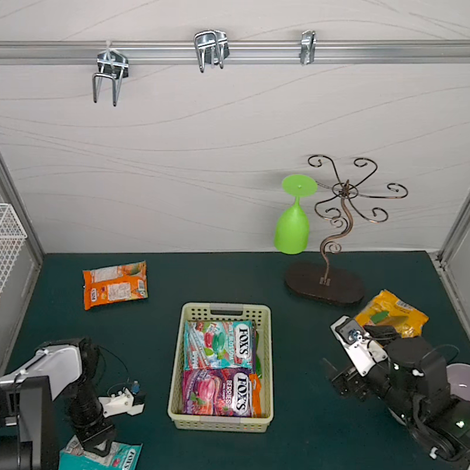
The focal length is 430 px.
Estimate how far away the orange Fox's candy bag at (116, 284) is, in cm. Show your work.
Endpoints: (83, 290), (148, 277)
Physical span: about 17.4 cm
Span in pixels = sqrt((148 - 83)^2 + (290 - 277)^2) = 66 px
Distance from the camera = focal length * physical span / span in pixels = 430 * 17.4 / 66 = 113.4 cm
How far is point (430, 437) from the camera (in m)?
0.550
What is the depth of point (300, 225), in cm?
97.3
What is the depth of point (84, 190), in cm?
109.7
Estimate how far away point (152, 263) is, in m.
1.205
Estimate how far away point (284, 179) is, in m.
0.920
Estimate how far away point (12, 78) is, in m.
0.897
